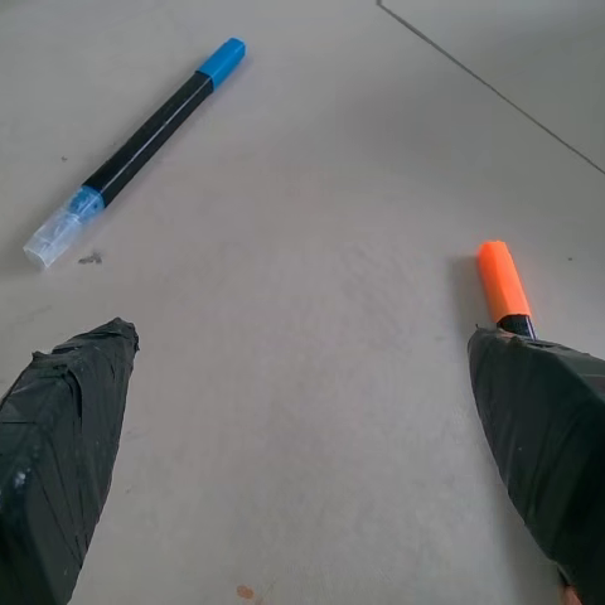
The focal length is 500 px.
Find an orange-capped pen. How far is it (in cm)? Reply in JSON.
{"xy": [503, 285], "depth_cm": 17.2}
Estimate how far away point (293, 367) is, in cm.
15.9
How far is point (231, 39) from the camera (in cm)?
22.6
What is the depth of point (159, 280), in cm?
17.2
